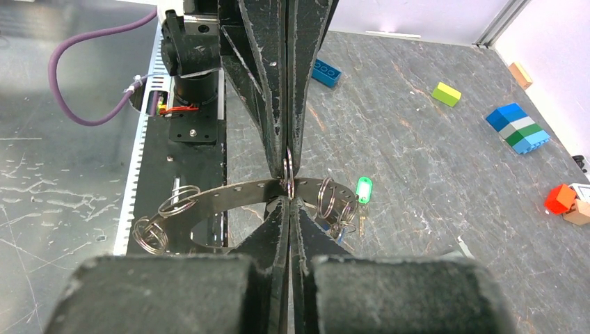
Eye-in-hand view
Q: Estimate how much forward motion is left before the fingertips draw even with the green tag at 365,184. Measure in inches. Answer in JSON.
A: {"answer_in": 7.8}
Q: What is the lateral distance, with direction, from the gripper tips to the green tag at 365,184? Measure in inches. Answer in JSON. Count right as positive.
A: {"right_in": 4.5}
